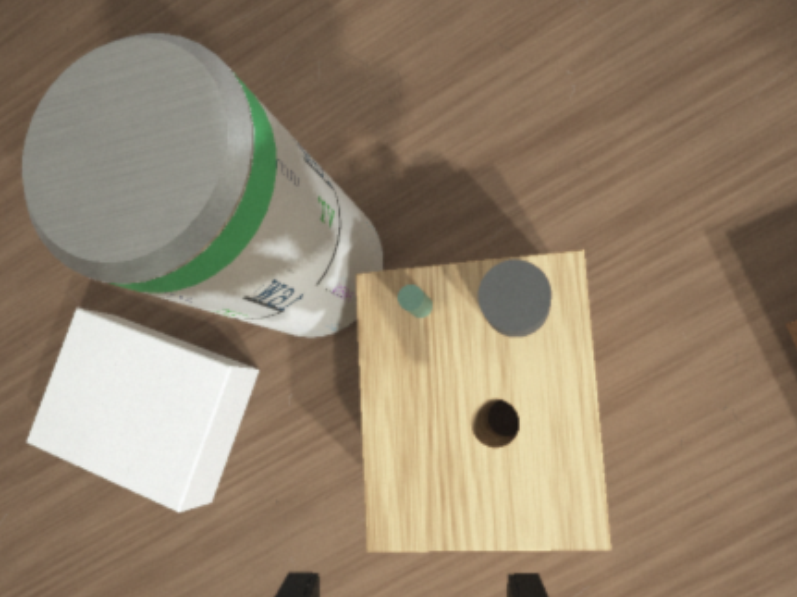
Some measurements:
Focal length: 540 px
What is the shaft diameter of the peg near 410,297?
0.8 cm

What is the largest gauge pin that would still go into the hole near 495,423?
1.6 cm

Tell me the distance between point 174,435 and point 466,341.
13.9 cm

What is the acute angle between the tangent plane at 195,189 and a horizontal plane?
0°

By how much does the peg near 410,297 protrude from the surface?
1.5 cm

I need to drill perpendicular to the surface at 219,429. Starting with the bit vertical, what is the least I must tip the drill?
89°

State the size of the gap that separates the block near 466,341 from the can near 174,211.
1.0 cm

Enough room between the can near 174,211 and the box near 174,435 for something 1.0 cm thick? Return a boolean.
True

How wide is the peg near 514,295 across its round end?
2.2 cm

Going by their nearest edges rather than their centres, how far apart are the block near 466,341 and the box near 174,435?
6.8 cm

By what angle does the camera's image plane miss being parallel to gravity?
72°

